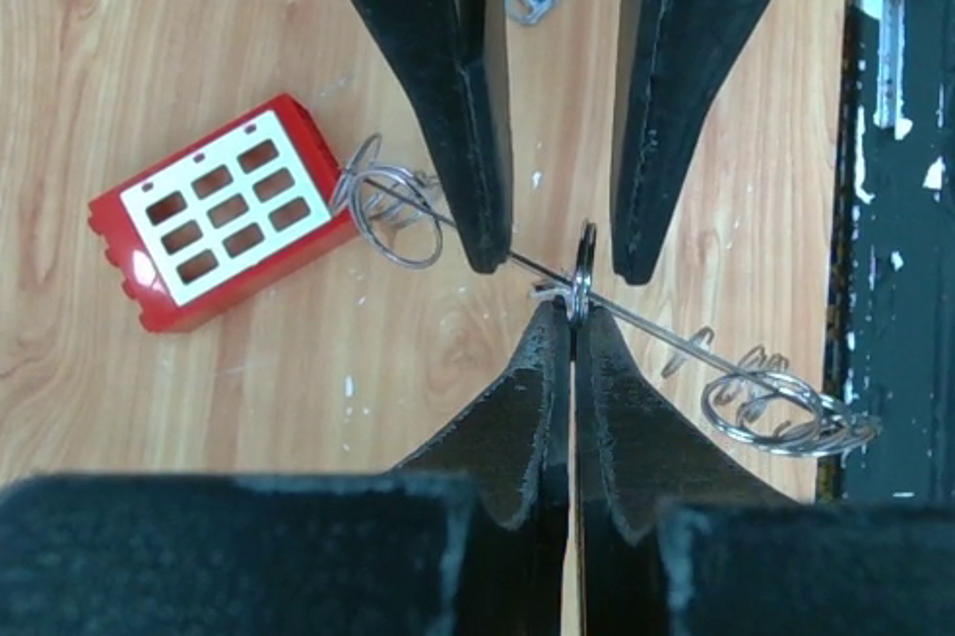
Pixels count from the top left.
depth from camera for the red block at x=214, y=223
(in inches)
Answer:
13.8 in.
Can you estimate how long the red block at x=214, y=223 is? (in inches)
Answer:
3.9 in.
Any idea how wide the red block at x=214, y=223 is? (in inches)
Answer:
2.6 in.
